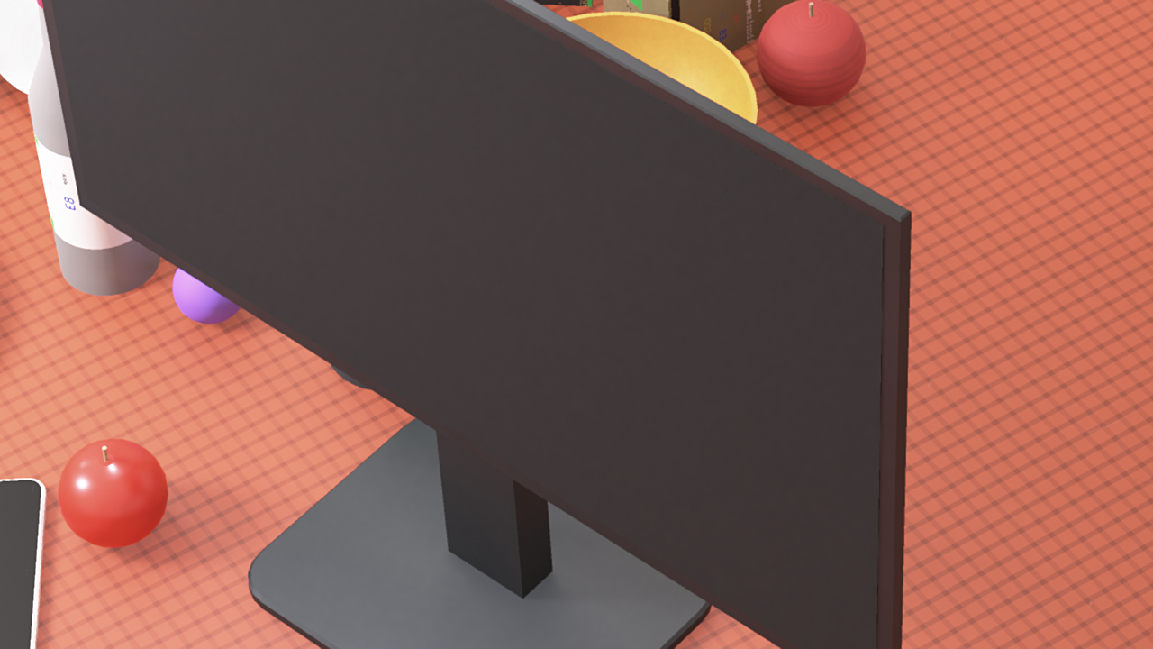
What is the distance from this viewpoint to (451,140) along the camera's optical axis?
2.02 metres

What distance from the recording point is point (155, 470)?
2307mm

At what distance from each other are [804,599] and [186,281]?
1.708ft

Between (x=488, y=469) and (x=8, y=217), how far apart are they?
43.9cm

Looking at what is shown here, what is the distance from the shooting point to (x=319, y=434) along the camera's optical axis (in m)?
2.38

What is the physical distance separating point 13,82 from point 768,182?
829 mm

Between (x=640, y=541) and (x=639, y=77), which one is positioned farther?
(x=640, y=541)

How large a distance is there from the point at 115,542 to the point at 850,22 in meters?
0.56

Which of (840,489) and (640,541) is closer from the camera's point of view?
(840,489)

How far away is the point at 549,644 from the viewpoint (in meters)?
2.26

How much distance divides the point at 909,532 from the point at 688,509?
267 mm

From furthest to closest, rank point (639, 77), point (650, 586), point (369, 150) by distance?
point (650, 586)
point (369, 150)
point (639, 77)

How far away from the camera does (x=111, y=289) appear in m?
2.46

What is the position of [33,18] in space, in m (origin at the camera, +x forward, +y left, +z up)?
(2.613, 0.341, 0.192)

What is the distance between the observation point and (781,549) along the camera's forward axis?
2.04 m

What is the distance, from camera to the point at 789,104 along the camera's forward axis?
100.23 inches

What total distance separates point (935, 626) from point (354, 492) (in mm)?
335

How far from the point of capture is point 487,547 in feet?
7.45

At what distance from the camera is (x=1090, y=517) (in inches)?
91.07

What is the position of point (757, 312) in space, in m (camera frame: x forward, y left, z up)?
(1.928, -0.084, 0.006)

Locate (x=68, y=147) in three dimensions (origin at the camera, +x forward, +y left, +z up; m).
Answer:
(2.371, 0.290, 0.101)

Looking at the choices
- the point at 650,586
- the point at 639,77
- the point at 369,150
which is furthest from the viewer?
the point at 650,586

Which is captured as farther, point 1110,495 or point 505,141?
point 1110,495
